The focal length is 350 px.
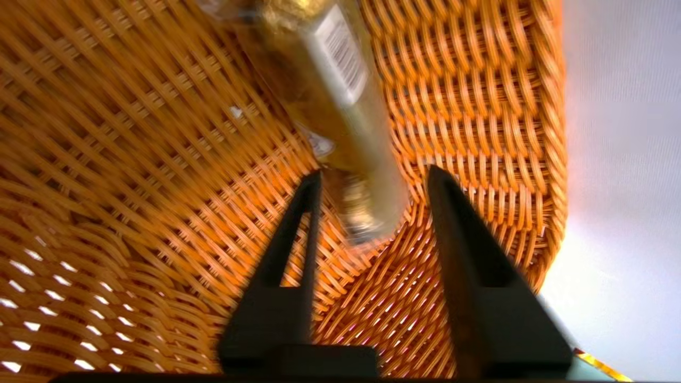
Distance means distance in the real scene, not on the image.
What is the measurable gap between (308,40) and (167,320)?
108 mm

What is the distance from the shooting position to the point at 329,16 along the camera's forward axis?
107 millimetres

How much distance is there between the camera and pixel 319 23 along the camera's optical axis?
0.346 feet

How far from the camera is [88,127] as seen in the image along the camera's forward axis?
107 mm

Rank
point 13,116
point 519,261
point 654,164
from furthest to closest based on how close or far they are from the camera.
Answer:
point 519,261, point 654,164, point 13,116

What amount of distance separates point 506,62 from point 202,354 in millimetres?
158

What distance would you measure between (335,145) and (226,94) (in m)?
0.045

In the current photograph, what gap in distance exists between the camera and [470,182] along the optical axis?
0.600 ft

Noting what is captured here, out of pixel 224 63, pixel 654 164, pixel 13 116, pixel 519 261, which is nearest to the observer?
pixel 13 116

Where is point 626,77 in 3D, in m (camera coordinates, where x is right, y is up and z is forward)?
(0.111, 0.045, 0.134)

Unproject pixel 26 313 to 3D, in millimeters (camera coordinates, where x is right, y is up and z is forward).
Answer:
(-77, -29, 84)

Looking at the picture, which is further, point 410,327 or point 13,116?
point 410,327

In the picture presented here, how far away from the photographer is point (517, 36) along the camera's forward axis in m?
0.118

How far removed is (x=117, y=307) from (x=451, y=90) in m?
0.149

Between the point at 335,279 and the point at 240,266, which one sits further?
the point at 335,279

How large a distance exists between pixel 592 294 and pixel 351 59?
26.0 centimetres

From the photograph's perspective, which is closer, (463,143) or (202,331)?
(202,331)

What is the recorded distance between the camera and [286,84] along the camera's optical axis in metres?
0.120

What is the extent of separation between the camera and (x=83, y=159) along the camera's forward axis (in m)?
0.108

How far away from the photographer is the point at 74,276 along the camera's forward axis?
3.95 inches

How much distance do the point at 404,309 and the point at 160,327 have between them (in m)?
0.125

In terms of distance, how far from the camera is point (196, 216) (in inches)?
5.38

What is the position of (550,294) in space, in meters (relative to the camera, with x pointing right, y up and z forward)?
(0.183, -0.089, 0.301)
